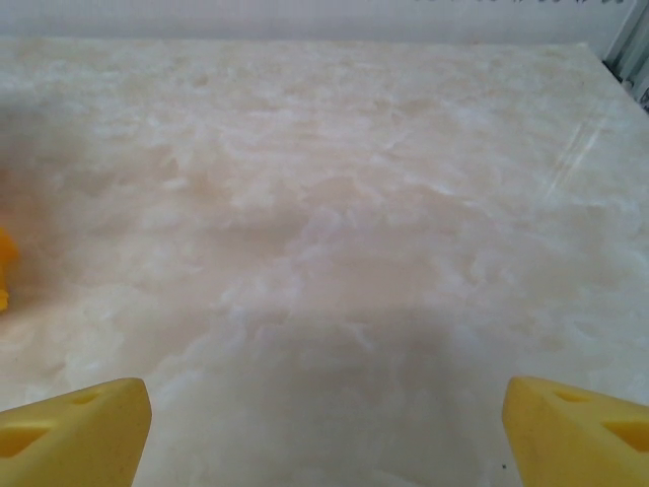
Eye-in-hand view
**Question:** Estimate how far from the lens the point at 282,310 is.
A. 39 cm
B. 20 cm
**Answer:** B.

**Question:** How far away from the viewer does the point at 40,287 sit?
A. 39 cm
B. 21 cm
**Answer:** B.

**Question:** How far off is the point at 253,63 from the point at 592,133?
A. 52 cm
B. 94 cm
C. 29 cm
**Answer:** C.

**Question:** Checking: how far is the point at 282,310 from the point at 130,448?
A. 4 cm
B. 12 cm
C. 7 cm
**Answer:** B.

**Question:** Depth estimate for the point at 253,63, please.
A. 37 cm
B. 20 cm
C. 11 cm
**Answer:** A.

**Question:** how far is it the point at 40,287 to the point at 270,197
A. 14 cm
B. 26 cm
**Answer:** A.

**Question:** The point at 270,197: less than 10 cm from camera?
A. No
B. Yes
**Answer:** A.

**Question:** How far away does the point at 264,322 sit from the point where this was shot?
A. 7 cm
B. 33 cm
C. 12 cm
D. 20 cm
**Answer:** D.

